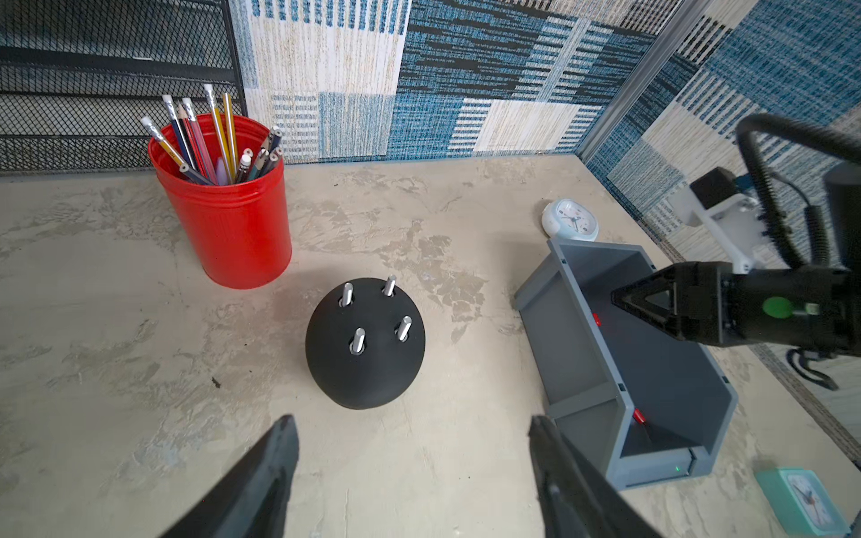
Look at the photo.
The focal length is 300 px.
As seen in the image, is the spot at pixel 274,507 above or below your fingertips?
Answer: The spot at pixel 274,507 appears below the fingertips in the image.
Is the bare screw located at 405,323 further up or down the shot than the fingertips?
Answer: The bare screw located at 405,323 is further up in the shot.
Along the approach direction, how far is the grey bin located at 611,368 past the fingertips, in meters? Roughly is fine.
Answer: 0.15 meters ahead.
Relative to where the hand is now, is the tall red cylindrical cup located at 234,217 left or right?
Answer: The answer is left.
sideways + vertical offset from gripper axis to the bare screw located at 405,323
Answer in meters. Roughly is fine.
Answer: Move the gripper 0.01 meters left and 0.07 meters down.
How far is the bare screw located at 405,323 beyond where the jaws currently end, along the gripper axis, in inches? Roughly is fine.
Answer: Close to 5 inches.
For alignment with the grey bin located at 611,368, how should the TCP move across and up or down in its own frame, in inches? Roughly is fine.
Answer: In the tool frame, pointing the fingers straight at the grey bin located at 611,368 calls for a shift of 7 inches right and 5 inches down.
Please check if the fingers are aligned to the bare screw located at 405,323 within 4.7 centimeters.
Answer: Nope
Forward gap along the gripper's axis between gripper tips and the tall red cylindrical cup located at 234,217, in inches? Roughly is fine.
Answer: 8 inches.
